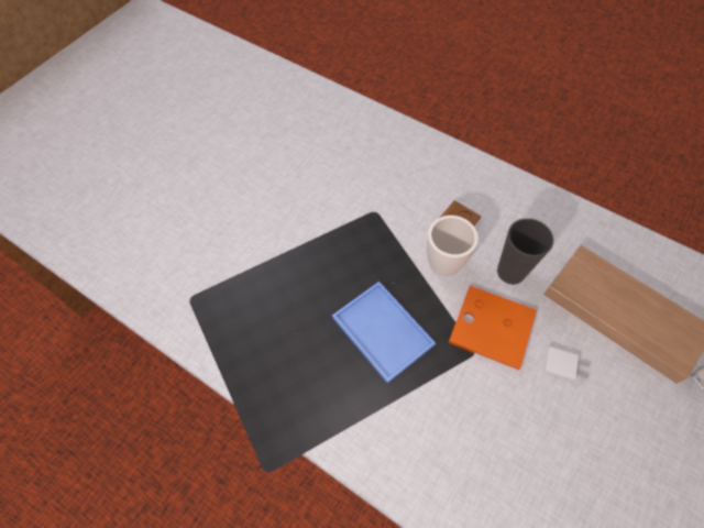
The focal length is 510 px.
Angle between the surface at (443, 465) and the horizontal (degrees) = 0
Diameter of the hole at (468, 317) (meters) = 0.018
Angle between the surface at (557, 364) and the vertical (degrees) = 89
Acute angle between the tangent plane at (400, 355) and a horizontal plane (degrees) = 1
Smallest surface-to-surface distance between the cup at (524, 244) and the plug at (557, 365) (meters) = 0.112
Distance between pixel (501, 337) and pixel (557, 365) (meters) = 0.088
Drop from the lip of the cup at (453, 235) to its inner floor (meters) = 0.084
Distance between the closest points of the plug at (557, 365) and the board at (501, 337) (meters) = 0.030
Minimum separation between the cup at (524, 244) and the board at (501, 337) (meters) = 0.031
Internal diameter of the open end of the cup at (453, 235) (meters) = 0.066
